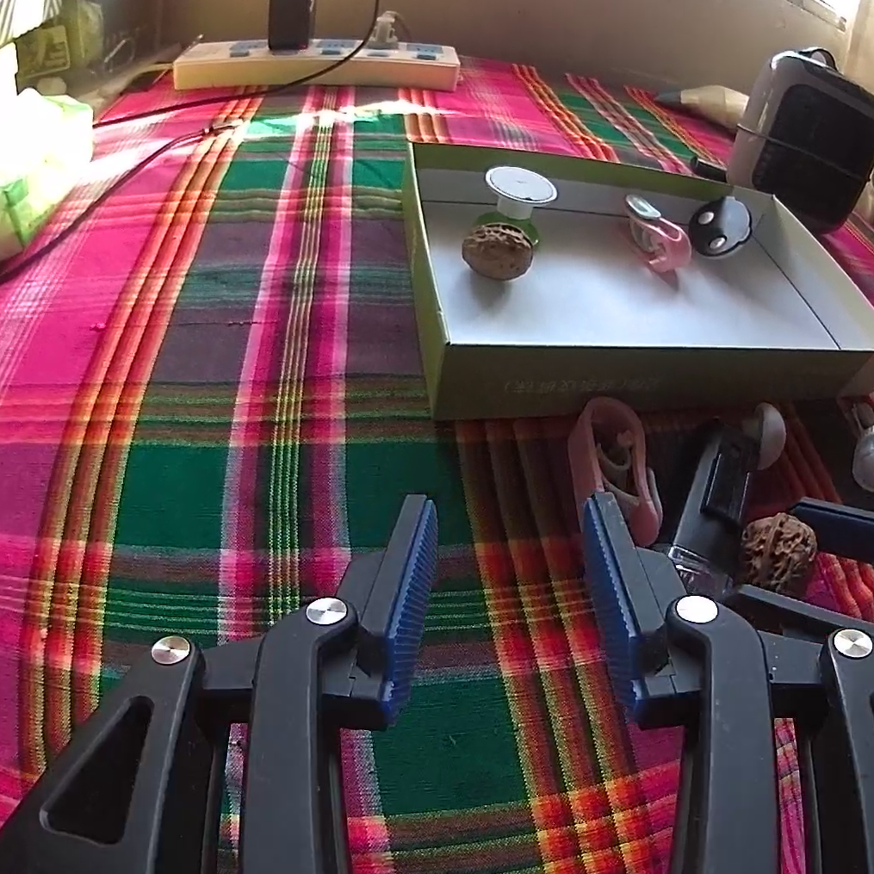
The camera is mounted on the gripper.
Which half, top or bottom, does the pink clip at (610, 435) occupy after the frame is given a three-quarter turn anticlockwise?
A. top
B. bottom
B.
If pixel rows were numbered from the bottom of the photo upward, which of the pink clip or the walnut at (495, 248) would sit on a higher-numbered row?
A. the walnut
B. the pink clip
A.
In image coordinates where y increases downward, which object has the bigger y value: the pink clip or the walnut?
A. the walnut
B. the pink clip
B.
